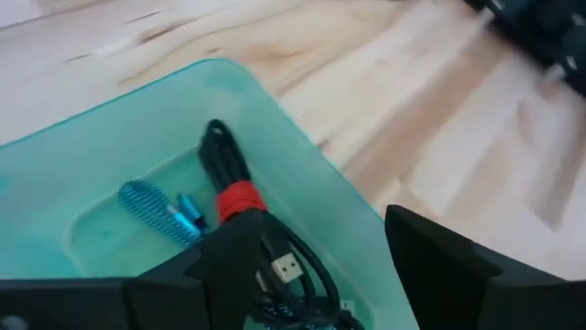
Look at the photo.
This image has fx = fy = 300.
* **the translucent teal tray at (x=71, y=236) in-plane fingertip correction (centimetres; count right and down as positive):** (-13.1, 3.4)
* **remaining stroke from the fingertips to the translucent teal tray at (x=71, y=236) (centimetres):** 3.9
